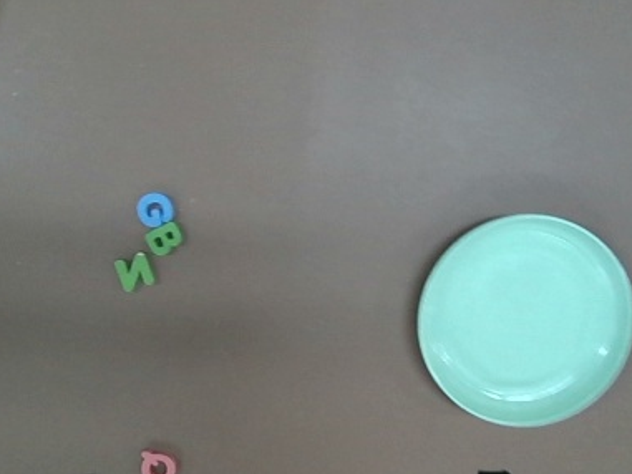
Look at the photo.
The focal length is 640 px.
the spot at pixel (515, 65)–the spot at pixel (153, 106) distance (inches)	13.0
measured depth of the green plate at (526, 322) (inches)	23.6
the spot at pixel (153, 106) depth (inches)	23.2
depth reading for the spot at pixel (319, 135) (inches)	23.1
